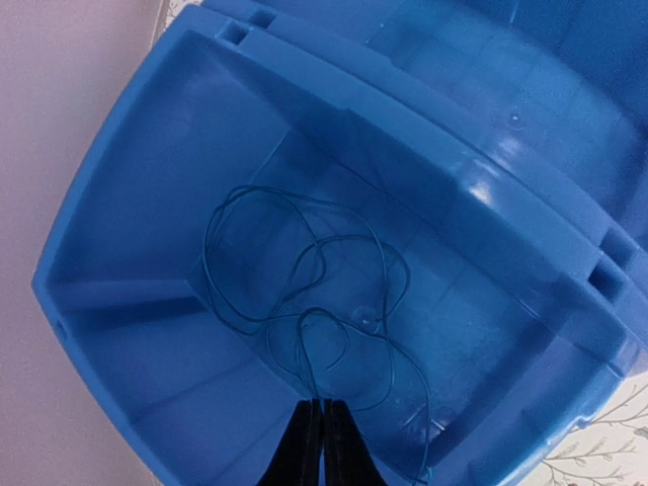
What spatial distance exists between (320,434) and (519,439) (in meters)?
0.114

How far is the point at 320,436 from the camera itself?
2.94 inches

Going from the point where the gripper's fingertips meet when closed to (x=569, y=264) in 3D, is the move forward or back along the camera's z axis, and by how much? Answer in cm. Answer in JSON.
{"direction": "back", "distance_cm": 2.5}

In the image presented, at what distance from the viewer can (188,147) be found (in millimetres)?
154

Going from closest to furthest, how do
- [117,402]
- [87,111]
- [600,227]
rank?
[600,227] < [117,402] < [87,111]

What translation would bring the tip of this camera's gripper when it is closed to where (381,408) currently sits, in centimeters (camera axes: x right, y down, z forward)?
(3.5, 4.7, 8.9)

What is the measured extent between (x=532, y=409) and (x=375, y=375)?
0.090 meters

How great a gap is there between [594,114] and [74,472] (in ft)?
1.599

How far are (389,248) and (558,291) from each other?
0.107 metres

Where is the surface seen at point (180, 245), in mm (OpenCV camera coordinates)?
(-86, 4, 200)

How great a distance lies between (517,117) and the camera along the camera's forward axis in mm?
177

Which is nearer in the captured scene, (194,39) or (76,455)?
(194,39)

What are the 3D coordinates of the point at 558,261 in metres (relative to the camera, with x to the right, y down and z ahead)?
(0.057, 0.006, 0.070)

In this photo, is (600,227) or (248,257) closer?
(600,227)

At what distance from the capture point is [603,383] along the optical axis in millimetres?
104

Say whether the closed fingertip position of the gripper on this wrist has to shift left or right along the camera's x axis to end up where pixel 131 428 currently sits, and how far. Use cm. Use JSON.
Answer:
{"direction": "left", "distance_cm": 7.2}

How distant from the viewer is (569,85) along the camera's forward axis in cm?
16.7

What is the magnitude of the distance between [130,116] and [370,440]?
0.210 metres

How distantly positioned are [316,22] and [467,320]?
0.592ft

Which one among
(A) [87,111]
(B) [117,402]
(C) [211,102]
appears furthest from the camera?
(A) [87,111]

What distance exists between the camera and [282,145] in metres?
0.212

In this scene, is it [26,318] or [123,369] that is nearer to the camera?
[123,369]

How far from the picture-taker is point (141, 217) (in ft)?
0.514

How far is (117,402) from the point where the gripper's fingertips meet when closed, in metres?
0.082

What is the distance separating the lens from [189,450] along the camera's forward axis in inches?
4.37

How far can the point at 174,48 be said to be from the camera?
11.2cm

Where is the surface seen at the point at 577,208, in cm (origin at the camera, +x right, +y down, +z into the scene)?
(6.6, -0.8, 7.2)
